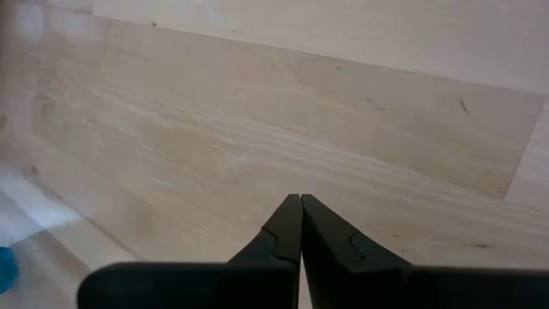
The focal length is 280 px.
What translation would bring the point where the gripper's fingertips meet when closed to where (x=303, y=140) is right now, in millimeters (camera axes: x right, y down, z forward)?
(6, -28, 58)

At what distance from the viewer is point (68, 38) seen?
285 millimetres

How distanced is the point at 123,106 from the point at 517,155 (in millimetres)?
275

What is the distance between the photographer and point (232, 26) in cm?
19.0

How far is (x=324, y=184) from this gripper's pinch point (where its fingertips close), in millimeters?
55

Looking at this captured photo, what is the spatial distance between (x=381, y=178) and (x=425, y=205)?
2.5 cm

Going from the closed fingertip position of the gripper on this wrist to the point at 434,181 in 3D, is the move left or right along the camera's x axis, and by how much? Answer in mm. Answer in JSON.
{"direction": "right", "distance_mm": 68}

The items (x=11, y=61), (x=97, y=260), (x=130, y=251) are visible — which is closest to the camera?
(x=130, y=251)

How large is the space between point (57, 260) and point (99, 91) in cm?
19.1

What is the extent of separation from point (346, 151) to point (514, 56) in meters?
0.09

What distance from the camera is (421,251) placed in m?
0.14

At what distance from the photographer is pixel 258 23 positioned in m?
0.18

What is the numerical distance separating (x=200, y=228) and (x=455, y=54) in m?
0.19

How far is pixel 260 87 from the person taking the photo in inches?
7.10

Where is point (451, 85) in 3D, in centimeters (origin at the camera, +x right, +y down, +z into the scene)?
(8.5, -3.4, 13.2)

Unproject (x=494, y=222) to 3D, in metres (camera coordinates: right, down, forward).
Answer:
(0.100, 0.031, 0.125)

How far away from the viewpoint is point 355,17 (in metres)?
0.15

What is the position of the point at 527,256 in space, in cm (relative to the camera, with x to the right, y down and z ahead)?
(11.0, 4.4, 12.0)

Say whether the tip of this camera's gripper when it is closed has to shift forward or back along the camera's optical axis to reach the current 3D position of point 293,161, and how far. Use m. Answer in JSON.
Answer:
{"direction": "forward", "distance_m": 0.061}

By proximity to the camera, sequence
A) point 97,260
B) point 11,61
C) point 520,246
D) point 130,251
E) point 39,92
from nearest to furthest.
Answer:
point 520,246, point 130,251, point 97,260, point 39,92, point 11,61

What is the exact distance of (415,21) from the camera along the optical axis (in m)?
0.14

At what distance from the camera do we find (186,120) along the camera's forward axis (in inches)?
8.27

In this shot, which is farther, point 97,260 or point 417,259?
point 97,260

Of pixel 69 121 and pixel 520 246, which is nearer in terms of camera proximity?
pixel 520 246

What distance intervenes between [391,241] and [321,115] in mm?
79

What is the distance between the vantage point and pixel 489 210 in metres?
0.13

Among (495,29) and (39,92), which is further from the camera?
(39,92)
